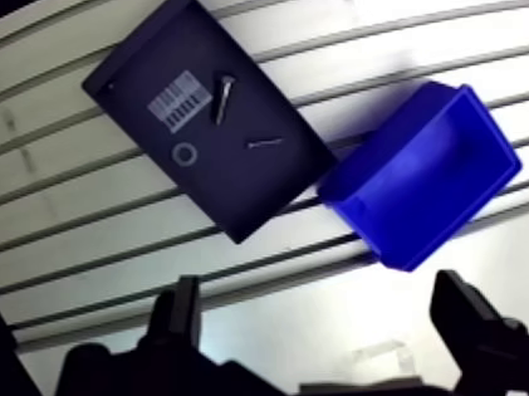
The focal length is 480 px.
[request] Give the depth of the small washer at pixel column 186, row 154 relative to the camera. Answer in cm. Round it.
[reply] Depth: 45 cm.
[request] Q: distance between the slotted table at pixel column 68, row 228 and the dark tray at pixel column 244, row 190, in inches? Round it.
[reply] It's about 7 in.
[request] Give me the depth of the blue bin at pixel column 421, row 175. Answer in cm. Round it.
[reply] About 47 cm.
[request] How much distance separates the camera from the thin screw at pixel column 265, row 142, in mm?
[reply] About 441 mm from the camera.
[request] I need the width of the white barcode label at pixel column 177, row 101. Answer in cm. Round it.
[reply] 5 cm, roughly.
